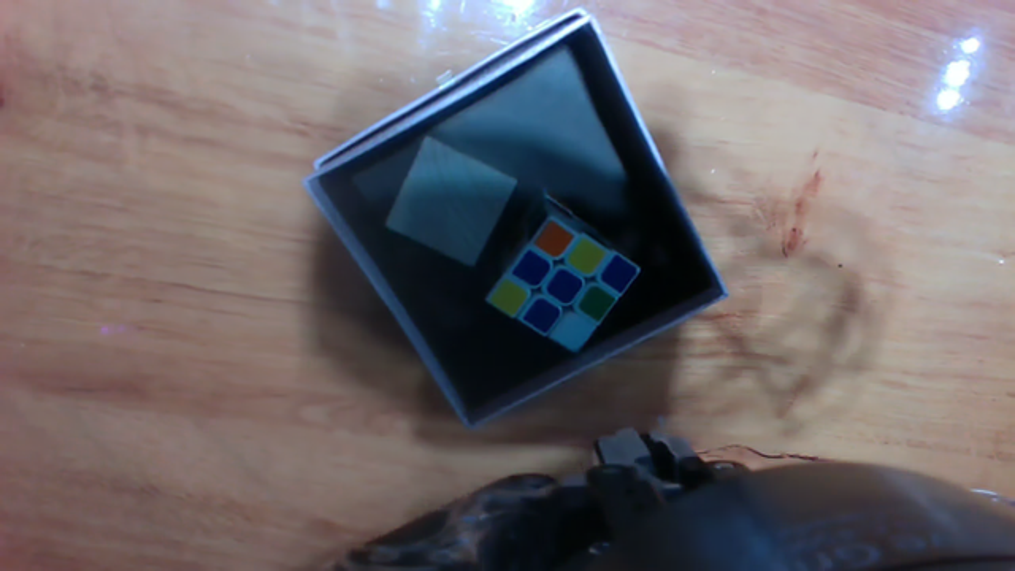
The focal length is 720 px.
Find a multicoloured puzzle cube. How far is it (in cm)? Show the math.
Pixel: (568, 276)
Edge pixels: (531, 328), (596, 240)
Span in pixels = √((596 − 531)² + (328 − 240)²) = 109 px
Real span ≈ 5.4 cm
Depth = focal length × real span ÷ span in pixels = 720 × 5.4 ÷ 109 = 35.7 cm
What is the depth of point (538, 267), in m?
0.348
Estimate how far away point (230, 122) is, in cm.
38.1
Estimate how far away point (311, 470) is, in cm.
44.9
